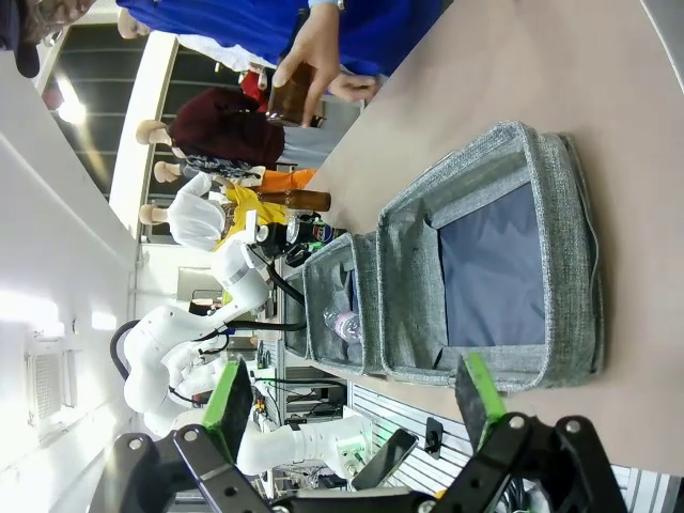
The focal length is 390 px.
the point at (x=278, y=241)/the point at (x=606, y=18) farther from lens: the point at (x=278, y=241)
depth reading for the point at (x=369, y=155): 782 mm
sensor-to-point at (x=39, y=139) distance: 2165 mm
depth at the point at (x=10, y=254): 1904 mm
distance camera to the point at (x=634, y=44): 223 mm
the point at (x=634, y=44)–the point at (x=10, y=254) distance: 2999 mm
